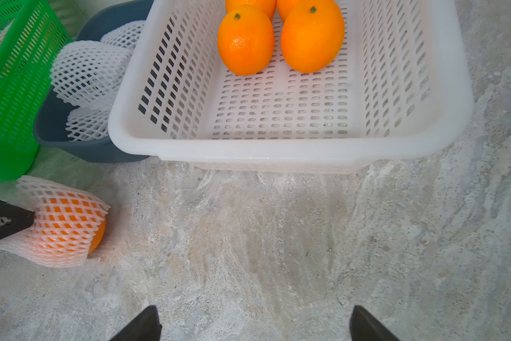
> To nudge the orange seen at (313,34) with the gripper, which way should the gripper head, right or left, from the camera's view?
Right.
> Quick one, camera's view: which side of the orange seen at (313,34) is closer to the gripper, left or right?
Left.
